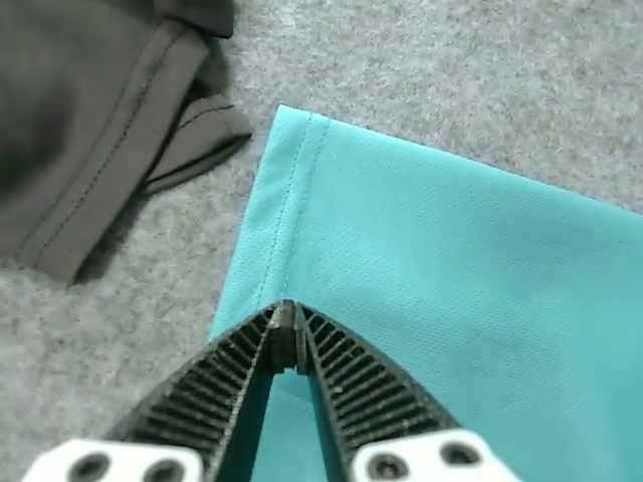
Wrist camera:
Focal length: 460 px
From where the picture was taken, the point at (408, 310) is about 15cm away.
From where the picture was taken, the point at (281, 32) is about 17cm away.
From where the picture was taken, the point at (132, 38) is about 14cm away.
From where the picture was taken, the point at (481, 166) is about 17cm away.
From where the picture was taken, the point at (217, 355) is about 10cm away.
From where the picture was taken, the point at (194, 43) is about 15cm away.
